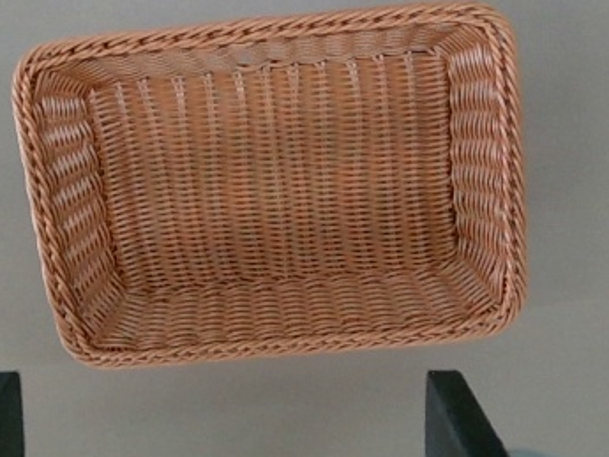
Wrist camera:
Operator: What's the approach distance from the fingertips to the brown basket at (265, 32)?
Robot: About 11.9 inches.
Operator: To line the tool tip up with the brown basket, do you move up or down in the image?
Robot: Up.
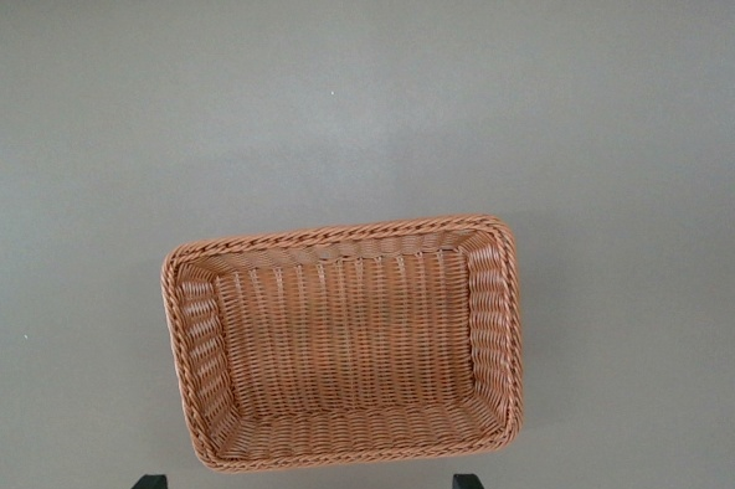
Operator: What's the approach distance from the fingertips to the brown basket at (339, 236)?
Robot: About 11.9 inches.
Operator: To line the tool tip up with the brown basket, do you move up or down in the image?
Robot: Up.
